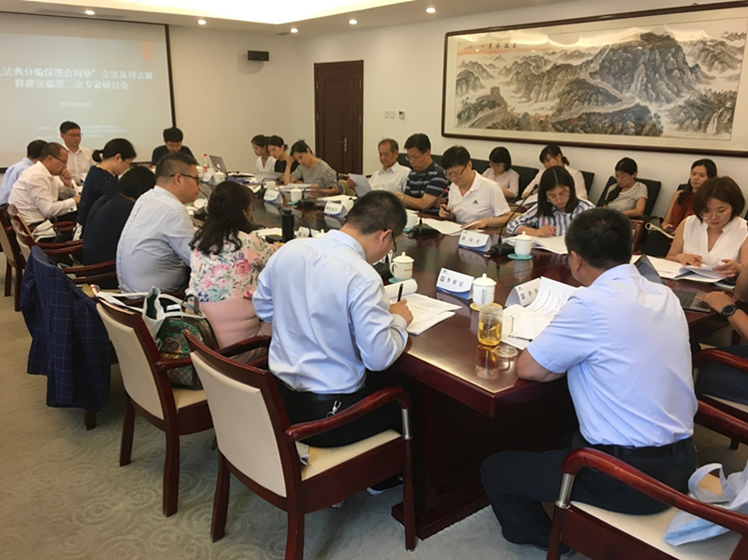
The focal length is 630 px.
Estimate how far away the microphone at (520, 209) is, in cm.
361.3
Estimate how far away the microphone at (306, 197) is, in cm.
506.0
